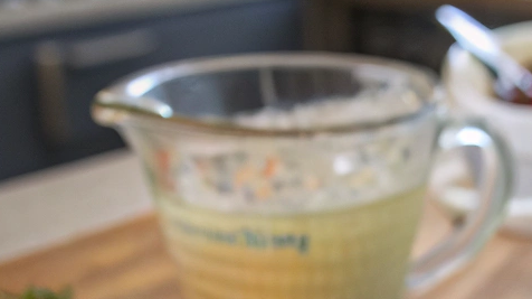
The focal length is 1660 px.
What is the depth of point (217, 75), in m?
0.58
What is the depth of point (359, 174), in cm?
53.5
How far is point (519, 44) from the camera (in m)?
0.79
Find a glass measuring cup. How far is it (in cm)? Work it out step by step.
Location: (298, 187)
Edge pixels: (95, 118), (501, 214)
Size in the image = sqrt((501 - 95)^2 + (214 - 118)^2) = 417 px
Actual size: about 13.6 cm
Depth = focal length * actual size / size in the image = 1660 * 13.6 / 417 = 54.1 cm
